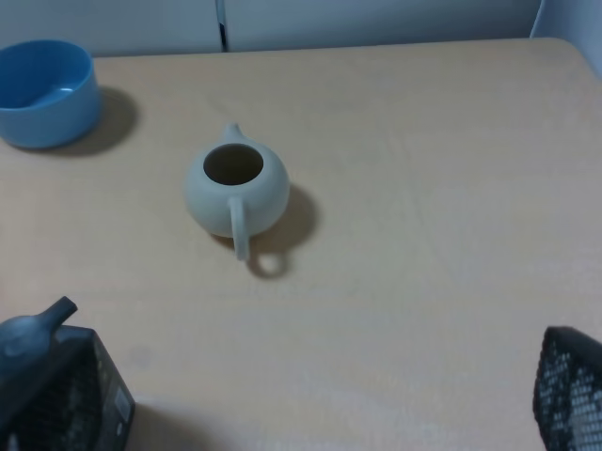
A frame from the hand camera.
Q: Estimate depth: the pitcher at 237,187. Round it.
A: About 44 centimeters.
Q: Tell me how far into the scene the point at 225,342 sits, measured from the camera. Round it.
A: About 42 centimeters.
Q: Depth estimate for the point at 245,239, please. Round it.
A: About 43 centimeters.
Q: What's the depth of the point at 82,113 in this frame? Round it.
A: About 55 centimeters.
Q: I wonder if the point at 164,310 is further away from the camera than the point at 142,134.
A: No.
